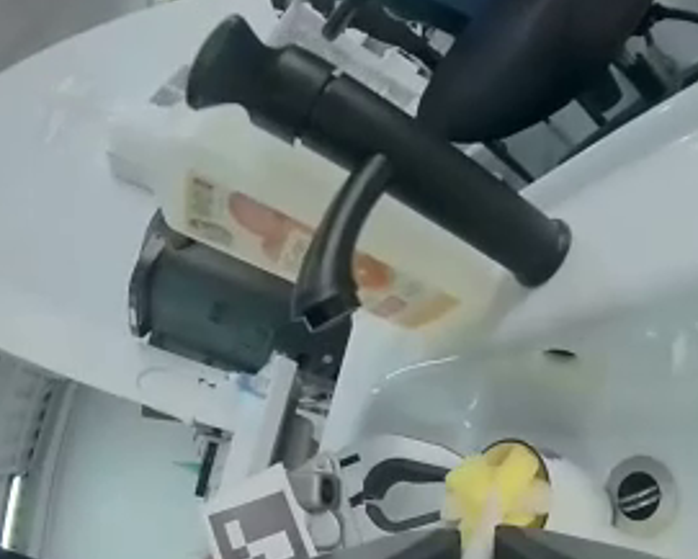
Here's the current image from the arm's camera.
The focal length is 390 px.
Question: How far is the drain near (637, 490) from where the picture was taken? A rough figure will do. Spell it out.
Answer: One hundred seventy-five millimetres

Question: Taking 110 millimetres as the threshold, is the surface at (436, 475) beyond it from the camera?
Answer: Yes

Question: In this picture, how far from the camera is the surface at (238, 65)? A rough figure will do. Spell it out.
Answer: One hundred fifty-four millimetres

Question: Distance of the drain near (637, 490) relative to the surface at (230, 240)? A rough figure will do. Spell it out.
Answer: Three hundred four millimetres

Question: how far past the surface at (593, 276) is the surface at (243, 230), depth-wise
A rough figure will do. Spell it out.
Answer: Seventy-two millimetres

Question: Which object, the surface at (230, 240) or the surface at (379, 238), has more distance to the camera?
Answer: The surface at (230, 240)

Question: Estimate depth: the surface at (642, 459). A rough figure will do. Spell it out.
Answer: One hundred eighty-three millimetres

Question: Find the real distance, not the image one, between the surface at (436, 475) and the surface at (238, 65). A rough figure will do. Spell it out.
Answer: Two hundred sixty-three millimetres

